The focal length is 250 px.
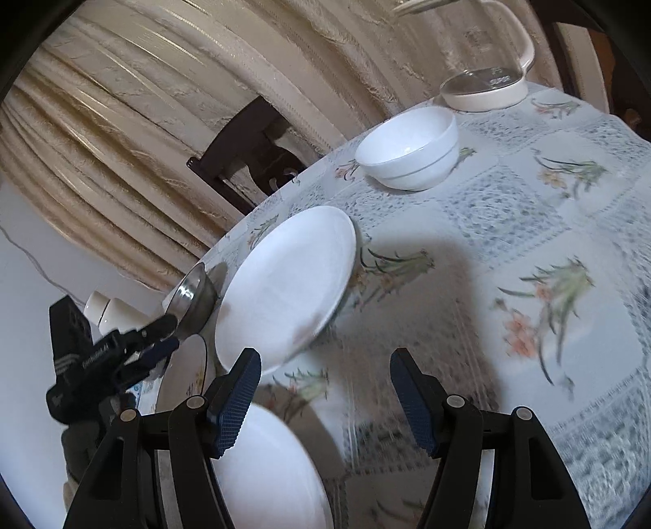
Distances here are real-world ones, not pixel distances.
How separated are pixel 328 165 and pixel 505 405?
42.0 centimetres

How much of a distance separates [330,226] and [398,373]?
199 mm

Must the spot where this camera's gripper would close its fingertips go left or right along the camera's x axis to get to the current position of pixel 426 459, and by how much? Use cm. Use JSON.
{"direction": "right", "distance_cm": 5.3}

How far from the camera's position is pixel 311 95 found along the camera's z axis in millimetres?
446

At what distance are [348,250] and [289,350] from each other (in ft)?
0.358

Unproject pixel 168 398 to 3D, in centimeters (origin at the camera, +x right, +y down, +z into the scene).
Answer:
(-24.7, 17.5, 30.3)

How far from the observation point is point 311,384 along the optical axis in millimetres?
187

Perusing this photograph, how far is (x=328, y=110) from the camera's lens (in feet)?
1.559

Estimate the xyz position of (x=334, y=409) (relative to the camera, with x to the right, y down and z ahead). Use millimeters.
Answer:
(5, 87, 162)

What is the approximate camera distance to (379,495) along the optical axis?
0.107m

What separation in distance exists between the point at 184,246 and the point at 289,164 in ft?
1.729

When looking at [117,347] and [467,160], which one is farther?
[467,160]

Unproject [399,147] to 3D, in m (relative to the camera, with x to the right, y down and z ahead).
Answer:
(0.083, -0.159, 0.247)

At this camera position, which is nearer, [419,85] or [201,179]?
[419,85]

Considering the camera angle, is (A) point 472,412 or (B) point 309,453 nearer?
(A) point 472,412

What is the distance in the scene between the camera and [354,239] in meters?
0.230

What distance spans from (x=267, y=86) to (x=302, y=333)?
54.8 centimetres

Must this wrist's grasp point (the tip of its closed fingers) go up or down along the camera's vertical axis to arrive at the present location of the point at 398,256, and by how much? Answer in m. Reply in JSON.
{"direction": "up", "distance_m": 0.061}

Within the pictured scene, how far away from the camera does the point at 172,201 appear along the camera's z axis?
695mm

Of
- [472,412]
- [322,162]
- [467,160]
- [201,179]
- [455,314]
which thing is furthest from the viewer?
[201,179]

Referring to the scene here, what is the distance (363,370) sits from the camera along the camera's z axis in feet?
0.544

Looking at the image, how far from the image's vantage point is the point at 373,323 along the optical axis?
0.599 ft

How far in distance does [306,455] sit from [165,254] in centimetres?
101.7

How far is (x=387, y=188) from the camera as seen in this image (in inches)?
10.33

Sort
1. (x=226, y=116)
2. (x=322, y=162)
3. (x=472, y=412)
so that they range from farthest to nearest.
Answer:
(x=226, y=116) → (x=322, y=162) → (x=472, y=412)

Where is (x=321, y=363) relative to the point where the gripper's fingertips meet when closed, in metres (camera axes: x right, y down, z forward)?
(-0.006, 0.025, 0.063)

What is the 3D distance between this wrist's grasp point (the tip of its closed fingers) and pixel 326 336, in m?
0.076
